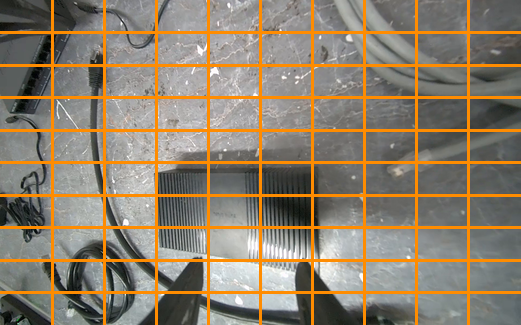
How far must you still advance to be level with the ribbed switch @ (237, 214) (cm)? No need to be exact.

5 centimetres.

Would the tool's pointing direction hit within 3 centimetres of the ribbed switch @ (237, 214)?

Yes.

